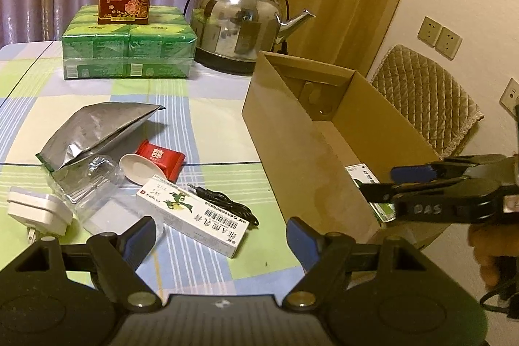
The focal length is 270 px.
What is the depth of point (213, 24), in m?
0.545
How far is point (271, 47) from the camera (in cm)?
60.5
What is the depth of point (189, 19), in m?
0.592
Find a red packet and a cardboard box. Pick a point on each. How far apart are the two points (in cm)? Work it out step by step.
Red packet: pixel (169, 160), depth ≈ 33.9 cm
Cardboard box: pixel (339, 131), depth ≈ 51.4 cm
Offset in the image plane ≈ 30.7 cm
Depth offset = 51.4 - 33.9 = 17.5 cm
Straight-line distance = √(offset in the image plane² + depth offset²) = √(30.7² + 17.5²) = 35.3 cm
